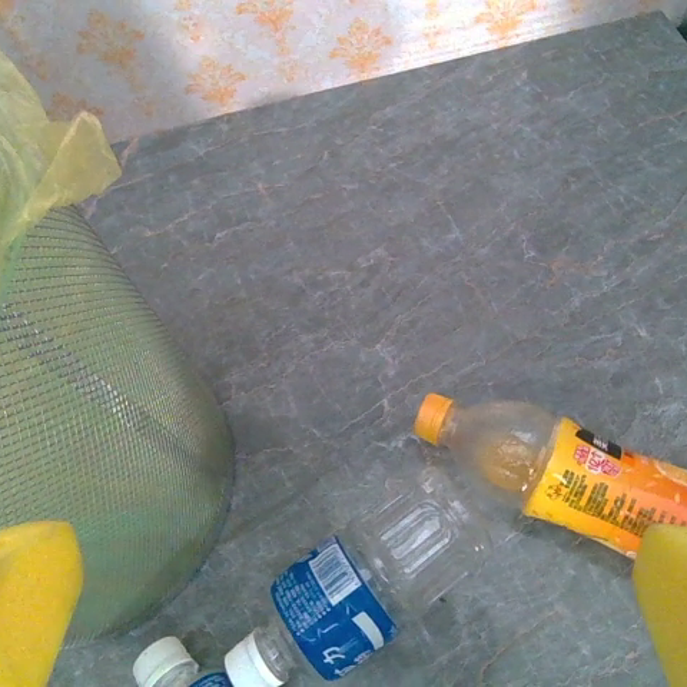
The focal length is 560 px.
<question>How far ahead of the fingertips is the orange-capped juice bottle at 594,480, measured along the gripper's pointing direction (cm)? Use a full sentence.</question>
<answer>In the gripper's forward direction, the gap from the tips to the orange-capped juice bottle at 594,480 measures 17.2 centimetres.</answer>
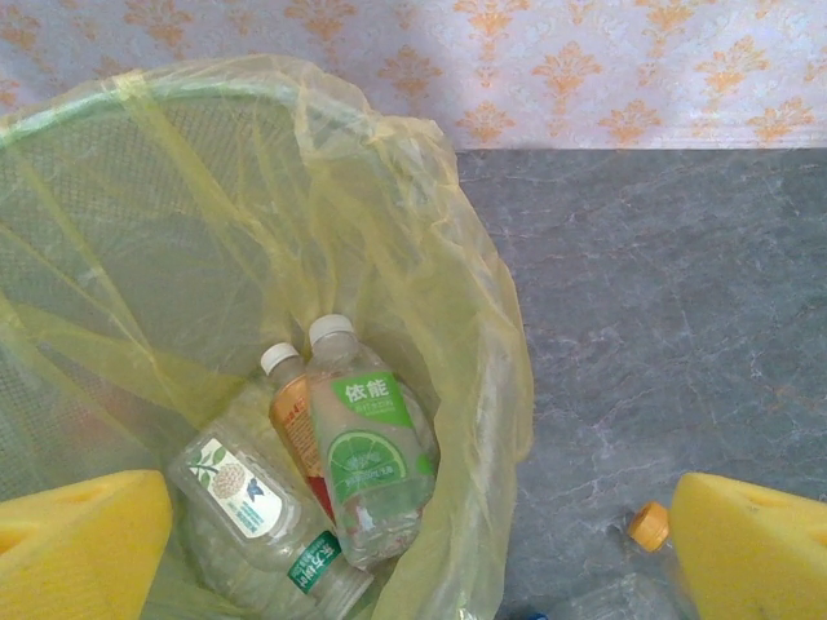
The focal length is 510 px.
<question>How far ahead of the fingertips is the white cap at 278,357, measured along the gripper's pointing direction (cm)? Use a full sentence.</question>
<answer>In the gripper's forward direction, the gap from the tips to the white cap at 278,357 measures 27.6 centimetres.</answer>
